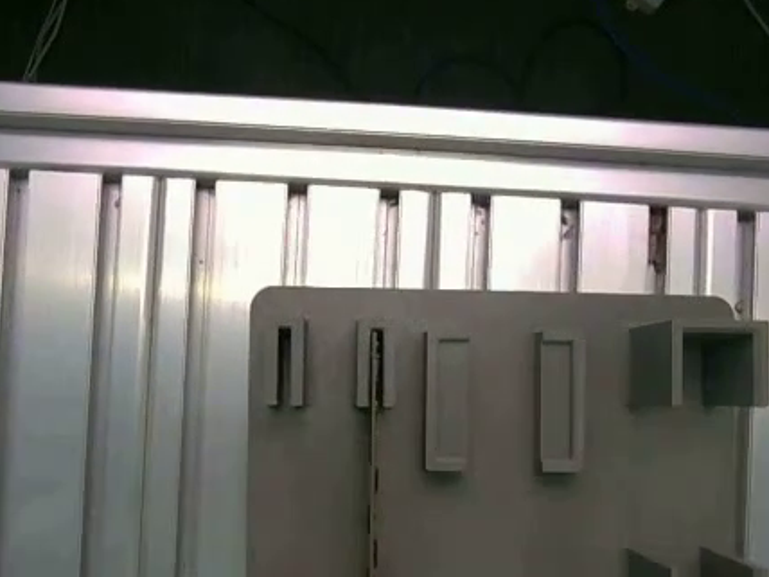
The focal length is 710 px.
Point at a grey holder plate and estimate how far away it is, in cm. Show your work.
Location: (559, 482)
Edge pixels: (249, 537), (736, 543)
Size in pixels = sqrt((736 - 249)**2 + (543 - 537)**2) = 487 px
Physical size ~ 20.5 cm
Distance from the camera = focal length * physical size / size in pixels = 710 * 20.5 / 487 = 29.9 cm
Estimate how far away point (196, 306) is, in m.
0.305
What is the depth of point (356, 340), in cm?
29.3
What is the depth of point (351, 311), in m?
0.294
